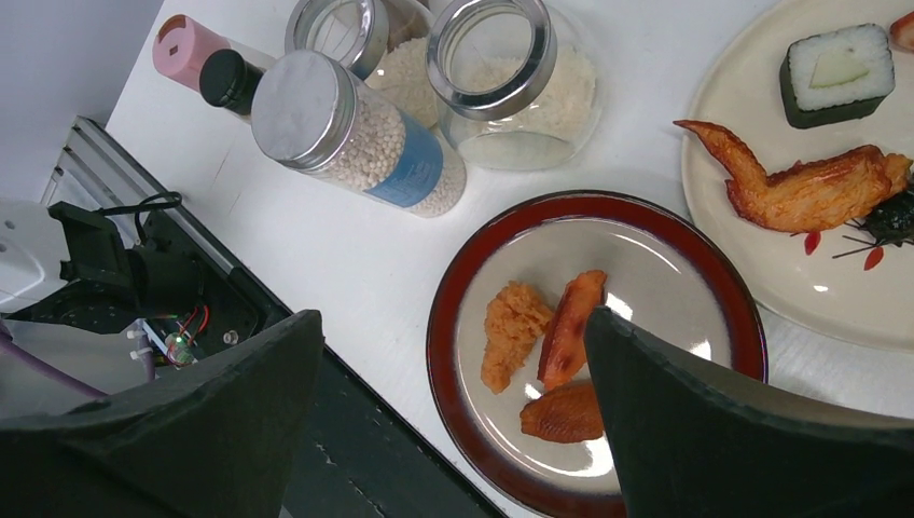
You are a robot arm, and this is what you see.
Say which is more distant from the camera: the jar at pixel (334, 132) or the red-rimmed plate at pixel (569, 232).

the red-rimmed plate

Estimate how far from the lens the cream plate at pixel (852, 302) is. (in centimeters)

24.6 centimeters

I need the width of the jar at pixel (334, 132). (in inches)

2.1 inches

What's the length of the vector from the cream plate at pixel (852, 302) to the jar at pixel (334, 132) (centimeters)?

28.2 centimeters

